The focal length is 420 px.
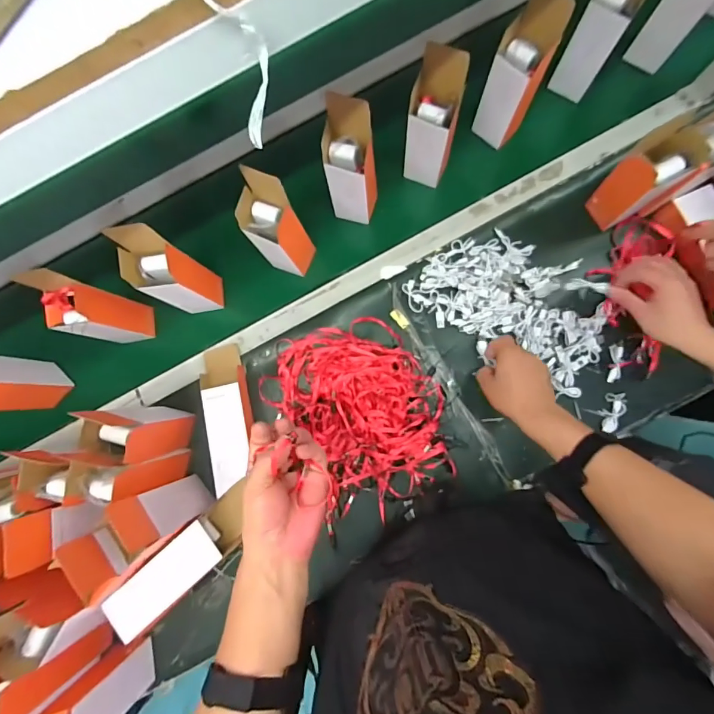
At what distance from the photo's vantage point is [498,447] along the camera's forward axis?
720mm

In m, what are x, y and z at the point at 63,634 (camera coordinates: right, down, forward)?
(-0.382, 0.357, 0.575)

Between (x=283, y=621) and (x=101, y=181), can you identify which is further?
(x=101, y=181)

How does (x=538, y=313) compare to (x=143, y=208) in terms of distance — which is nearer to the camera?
(x=538, y=313)

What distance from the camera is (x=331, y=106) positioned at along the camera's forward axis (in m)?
0.55

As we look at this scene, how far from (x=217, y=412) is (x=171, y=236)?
1.242ft

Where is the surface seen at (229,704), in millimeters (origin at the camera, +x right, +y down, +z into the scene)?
(-101, 271, 354)

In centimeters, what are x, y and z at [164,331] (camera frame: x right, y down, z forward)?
(-44.3, -6.1, 96.5)

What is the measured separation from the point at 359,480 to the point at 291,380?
0.20 metres

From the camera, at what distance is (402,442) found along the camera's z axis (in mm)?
681

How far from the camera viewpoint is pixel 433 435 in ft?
2.27

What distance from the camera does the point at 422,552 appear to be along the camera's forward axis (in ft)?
1.38

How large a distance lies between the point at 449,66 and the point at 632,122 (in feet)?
1.37

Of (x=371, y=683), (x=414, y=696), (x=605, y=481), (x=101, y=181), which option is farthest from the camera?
(x=101, y=181)

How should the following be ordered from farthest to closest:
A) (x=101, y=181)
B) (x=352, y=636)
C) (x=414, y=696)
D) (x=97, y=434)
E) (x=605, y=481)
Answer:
(x=101, y=181) > (x=97, y=434) > (x=605, y=481) > (x=352, y=636) > (x=414, y=696)

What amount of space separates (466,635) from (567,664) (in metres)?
0.07

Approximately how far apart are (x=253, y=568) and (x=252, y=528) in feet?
0.11

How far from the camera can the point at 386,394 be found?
2.287ft

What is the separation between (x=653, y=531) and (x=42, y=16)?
1.916 feet

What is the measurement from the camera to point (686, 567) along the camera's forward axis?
1.230 ft

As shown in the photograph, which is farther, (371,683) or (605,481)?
(605,481)

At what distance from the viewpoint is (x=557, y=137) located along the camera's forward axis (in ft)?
2.79

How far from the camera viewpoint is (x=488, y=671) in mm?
290
